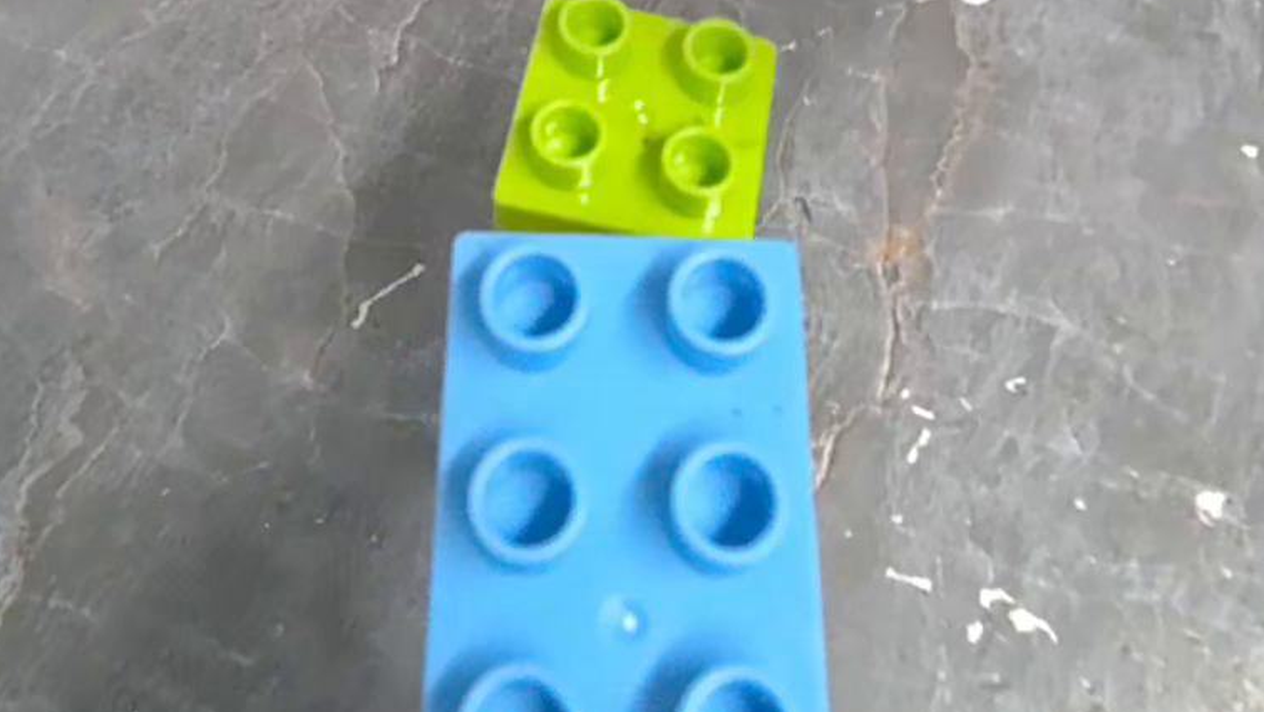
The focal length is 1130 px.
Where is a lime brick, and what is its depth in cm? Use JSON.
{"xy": [637, 113], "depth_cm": 14.3}
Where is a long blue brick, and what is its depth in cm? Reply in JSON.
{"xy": [618, 686], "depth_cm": 8.7}
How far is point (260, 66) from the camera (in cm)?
21.1
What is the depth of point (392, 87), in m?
0.21
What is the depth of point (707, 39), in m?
0.15
